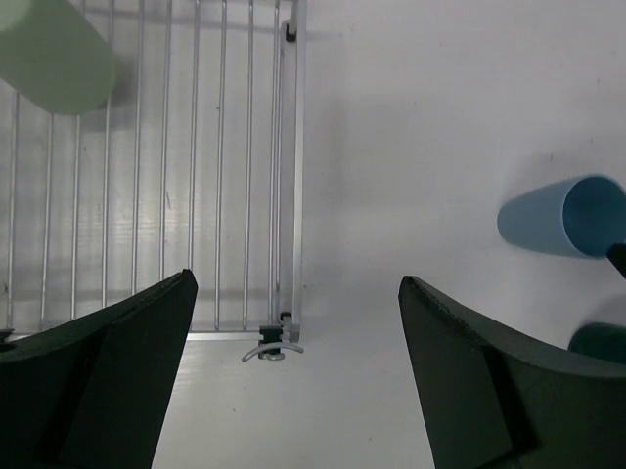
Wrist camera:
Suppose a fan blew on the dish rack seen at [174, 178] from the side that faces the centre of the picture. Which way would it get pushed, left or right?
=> Left.
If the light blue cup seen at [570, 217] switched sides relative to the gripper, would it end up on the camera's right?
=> No.
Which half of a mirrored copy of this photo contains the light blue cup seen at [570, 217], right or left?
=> Left.
